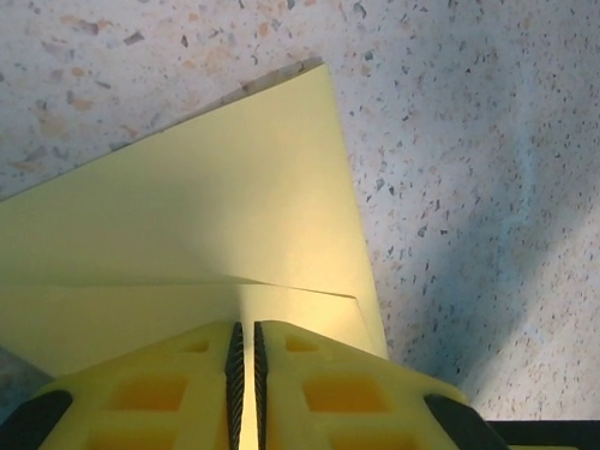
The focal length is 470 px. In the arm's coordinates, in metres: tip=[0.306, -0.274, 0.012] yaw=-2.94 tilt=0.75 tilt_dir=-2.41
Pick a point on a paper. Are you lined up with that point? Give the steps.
Paper: at (222, 217)
Where the gripper would land if it went straight down: (237, 338)
Error right in the image ≈ -0.004 m
Error up in the image ≈ 0.026 m
Image right, in the arm's axes = (cos(yaw), sin(yaw)) = (cos(-2.94), sin(-2.94)) = (-0.980, -0.200)
Image up, in the arm's axes = (-sin(yaw), cos(yaw)) = (0.200, -0.980)
Move = error right * image right + error up * image up = -0.004 * (-0.980, -0.200) + 0.026 * (0.200, -0.980) = (0.009, -0.025) m
Target = tip + move = (0.306, -0.274) + (0.009, -0.025) = (0.315, -0.299) m
Length of the move = sqrt(0.009^2 + (-0.025)^2) = 0.027 m
Lined up (within 0.02 m)? 0.027 >= 0.02, so no
